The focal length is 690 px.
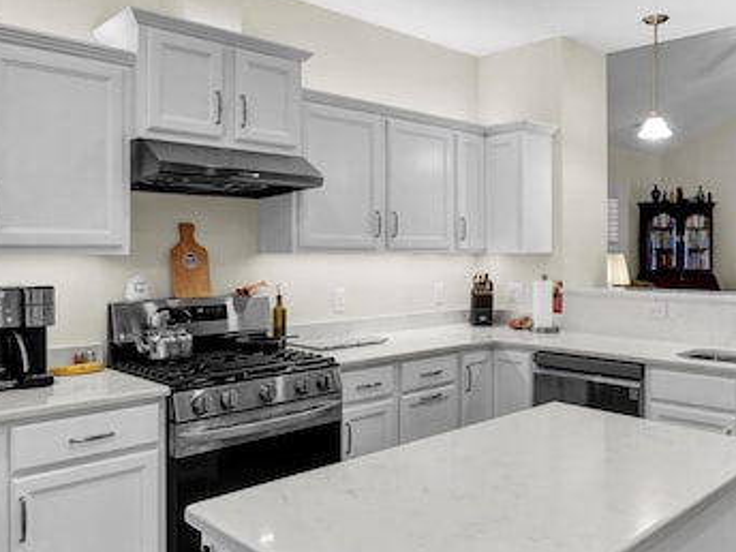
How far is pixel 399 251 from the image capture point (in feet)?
12.5

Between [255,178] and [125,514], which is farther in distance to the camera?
[255,178]

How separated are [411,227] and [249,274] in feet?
3.07

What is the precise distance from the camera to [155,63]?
2.77m

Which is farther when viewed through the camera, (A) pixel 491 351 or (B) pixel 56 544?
(A) pixel 491 351

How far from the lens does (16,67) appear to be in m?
2.49

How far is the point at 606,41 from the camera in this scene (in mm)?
4266

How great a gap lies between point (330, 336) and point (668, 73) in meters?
4.24

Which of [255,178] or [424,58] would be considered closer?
[255,178]

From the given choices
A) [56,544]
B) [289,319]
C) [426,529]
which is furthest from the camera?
[289,319]

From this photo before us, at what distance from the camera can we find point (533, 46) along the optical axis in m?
4.33

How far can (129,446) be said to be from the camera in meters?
2.47

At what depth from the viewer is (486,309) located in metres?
4.42

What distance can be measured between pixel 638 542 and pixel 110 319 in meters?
2.42

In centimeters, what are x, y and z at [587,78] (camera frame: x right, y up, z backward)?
(146, 132, -442)

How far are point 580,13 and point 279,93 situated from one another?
185 cm

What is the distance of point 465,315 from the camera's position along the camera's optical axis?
457 centimetres

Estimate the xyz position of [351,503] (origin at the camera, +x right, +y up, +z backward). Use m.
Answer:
(-0.03, -0.45, -1.38)

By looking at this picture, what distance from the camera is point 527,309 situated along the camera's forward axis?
4425 mm

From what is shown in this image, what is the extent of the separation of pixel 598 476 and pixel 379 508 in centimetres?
51

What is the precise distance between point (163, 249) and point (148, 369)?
0.64m

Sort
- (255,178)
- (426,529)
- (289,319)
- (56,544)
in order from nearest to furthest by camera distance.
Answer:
(426,529) < (56,544) < (255,178) < (289,319)

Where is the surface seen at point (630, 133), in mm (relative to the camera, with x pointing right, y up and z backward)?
(2915, 1580, -7350)
